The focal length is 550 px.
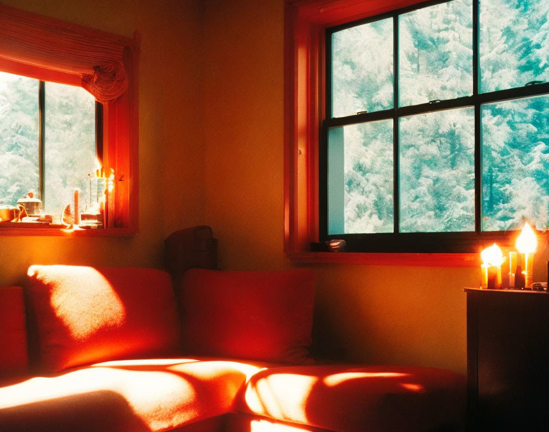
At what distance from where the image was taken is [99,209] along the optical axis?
3381 mm

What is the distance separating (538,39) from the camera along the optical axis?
2.61 m

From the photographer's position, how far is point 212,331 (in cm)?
303

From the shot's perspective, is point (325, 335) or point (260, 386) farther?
point (325, 335)

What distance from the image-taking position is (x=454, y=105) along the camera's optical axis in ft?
9.43

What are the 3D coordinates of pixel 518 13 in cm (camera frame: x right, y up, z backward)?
(118, 98, -269)

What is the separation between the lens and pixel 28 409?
1.99 metres

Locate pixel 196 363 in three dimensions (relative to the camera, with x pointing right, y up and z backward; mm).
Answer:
(-383, -726, -2718)

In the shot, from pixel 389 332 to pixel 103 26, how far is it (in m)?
2.49

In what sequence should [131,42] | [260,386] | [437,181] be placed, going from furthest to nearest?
[131,42]
[437,181]
[260,386]

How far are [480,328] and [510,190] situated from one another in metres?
0.93

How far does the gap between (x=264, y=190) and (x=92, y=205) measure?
108 centimetres

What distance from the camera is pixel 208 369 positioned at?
8.53ft

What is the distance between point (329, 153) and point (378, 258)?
82cm

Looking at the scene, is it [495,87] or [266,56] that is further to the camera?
[266,56]

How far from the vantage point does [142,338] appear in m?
2.92

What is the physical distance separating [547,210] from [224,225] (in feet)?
6.72

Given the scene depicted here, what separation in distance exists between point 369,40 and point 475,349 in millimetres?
1992

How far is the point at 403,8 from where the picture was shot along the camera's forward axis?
3127 mm

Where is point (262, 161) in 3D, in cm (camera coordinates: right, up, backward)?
(-8, 36, -362)

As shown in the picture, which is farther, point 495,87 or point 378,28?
point 378,28

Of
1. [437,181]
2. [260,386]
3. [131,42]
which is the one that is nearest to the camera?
[260,386]

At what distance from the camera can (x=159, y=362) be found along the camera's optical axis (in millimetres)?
2763
